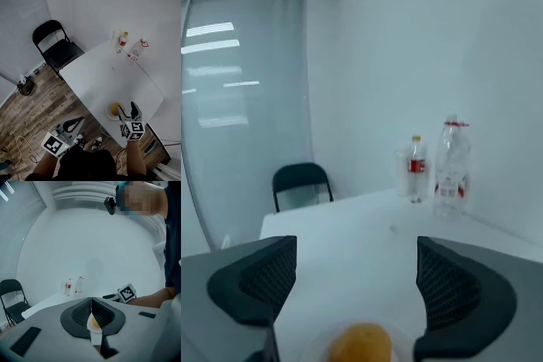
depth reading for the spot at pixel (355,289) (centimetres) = 29.9
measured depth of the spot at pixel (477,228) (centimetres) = 42.5
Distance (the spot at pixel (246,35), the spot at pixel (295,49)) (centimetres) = 46.5
